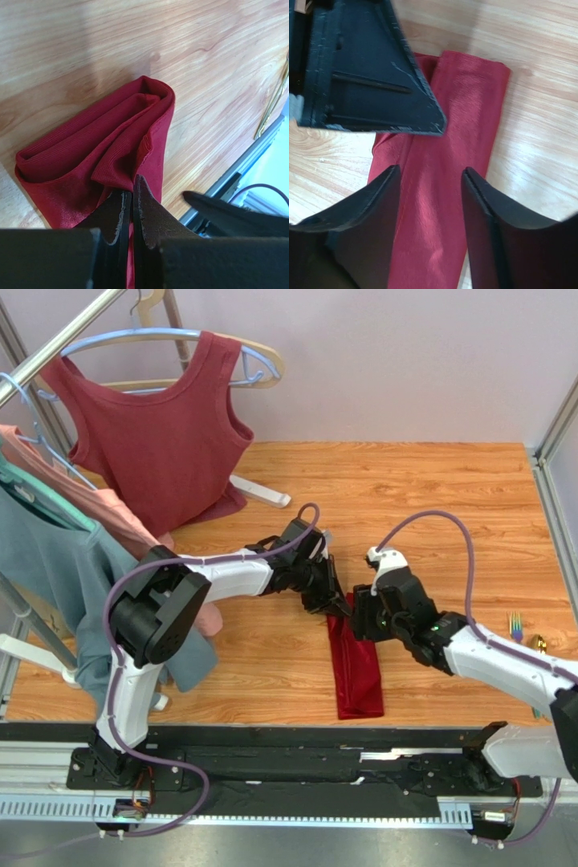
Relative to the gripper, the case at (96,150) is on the left.
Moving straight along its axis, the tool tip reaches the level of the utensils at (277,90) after 0.244m.
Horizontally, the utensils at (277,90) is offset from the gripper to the right.
